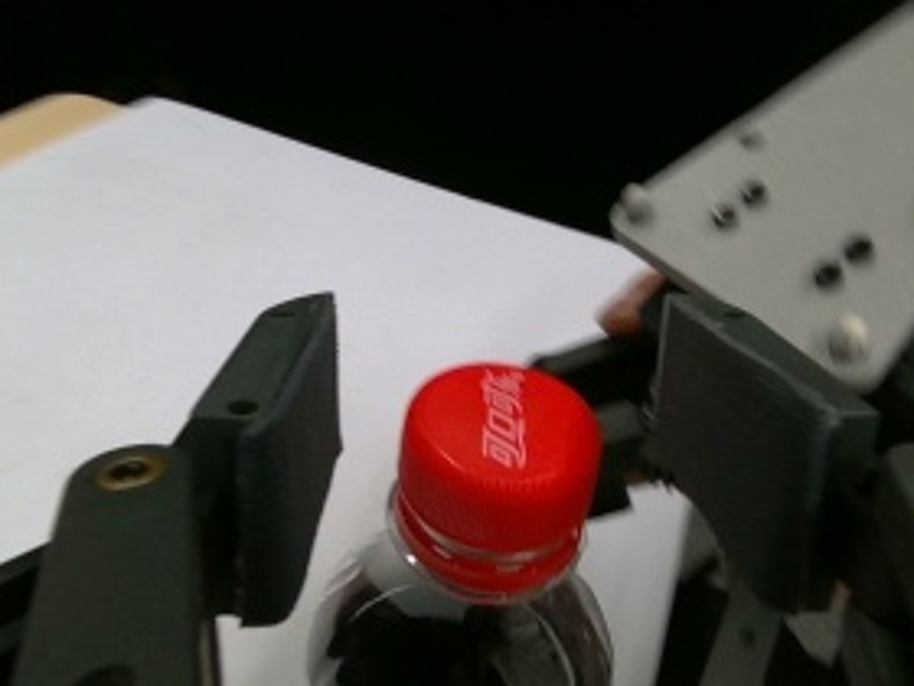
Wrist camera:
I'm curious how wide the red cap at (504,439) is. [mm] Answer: Roughly 29mm.
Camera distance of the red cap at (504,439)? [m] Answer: Roughly 0.10m.
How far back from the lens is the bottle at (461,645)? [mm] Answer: Roughly 116mm.
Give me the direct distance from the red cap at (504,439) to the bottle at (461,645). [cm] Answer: Roughly 4cm.
